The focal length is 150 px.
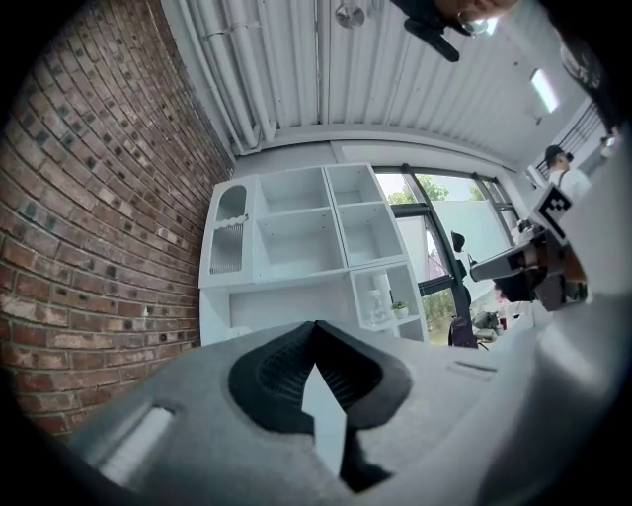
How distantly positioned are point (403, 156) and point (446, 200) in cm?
83.7

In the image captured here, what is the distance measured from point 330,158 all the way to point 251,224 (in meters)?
1.106

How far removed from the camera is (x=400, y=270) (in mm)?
658

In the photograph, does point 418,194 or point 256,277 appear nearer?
point 256,277

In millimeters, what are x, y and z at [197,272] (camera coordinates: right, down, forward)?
(-685, 130, 742)

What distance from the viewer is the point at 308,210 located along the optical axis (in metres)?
0.721

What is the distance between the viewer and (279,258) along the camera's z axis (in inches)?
34.99

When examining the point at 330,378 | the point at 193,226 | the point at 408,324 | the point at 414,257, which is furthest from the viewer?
the point at 414,257

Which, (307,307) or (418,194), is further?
(418,194)

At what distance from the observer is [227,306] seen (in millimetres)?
777

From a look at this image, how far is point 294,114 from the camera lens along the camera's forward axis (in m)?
1.234

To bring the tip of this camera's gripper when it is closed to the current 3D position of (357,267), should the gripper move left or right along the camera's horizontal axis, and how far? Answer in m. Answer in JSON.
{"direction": "right", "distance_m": 0.174}

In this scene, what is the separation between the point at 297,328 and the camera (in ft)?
0.311

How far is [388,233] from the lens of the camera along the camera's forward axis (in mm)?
731

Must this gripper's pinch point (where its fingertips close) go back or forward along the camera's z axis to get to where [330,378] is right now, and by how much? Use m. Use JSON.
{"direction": "back", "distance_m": 0.026}

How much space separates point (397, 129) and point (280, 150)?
1401mm

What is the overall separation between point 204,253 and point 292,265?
1.582 ft

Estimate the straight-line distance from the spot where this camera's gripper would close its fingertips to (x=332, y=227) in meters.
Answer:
0.658

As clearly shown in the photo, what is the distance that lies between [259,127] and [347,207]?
129.0 centimetres

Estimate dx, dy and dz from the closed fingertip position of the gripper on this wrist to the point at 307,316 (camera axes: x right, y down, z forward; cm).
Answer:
(-4.8, 32.4, 69.2)

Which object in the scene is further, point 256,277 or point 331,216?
point 331,216

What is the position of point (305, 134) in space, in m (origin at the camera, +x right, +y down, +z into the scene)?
(-0.092, -1.181, 1.302)

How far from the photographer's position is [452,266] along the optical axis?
1.158m

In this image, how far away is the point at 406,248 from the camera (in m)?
0.631

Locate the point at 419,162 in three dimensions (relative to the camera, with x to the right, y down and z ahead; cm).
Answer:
(142.0, -119.3, 160.9)

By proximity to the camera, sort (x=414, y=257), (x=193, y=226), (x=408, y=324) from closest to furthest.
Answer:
1. (x=408, y=324)
2. (x=193, y=226)
3. (x=414, y=257)

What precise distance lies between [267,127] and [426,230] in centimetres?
190.5
